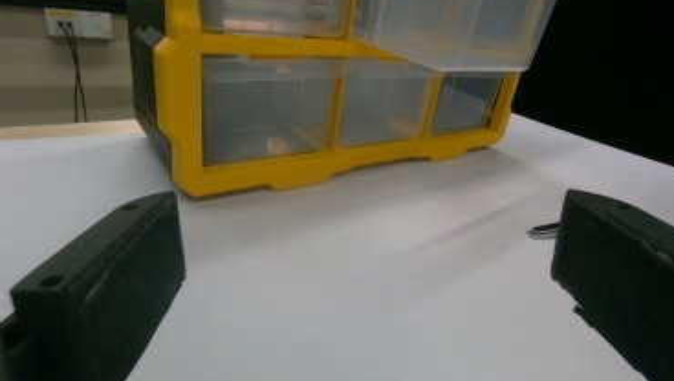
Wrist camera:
Give the depth of the cabinet at <306, 79> relative to the camera. Give it in millimetres. Answer: About 306 millimeters
Tell me which of the spot at <101, 334> and the clipper at <544, 229> is more distant from the lens. Answer: The clipper at <544, 229>
What's the length of the vector from the spot at <101, 334> to the spot at <665, 347> in millimetres? Answer: About 92 millimeters
distance from camera to the spot at <206, 380> in millimetres? Answer: About 175 millimeters
Report the depth value at the spot at <103, 359>. Give it in millimetres. Answer: About 64 millimeters
Out of the spot at <246, 264> and the spot at <665, 347>, which one is the farther away? Answer: The spot at <246, 264>
Out of the spot at <86, 141> and the spot at <262, 222>, which one is the farther away? Answer: The spot at <86, 141>
